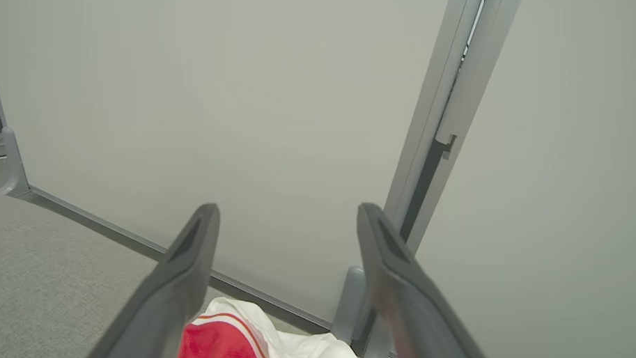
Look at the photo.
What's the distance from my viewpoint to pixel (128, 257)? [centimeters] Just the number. 35.9
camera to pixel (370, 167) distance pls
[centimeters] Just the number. 51.3
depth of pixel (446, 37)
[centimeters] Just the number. 41.6
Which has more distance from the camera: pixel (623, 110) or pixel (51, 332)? pixel (623, 110)
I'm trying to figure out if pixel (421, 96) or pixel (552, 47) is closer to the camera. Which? pixel (552, 47)
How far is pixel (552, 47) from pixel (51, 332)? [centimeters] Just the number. 54.7
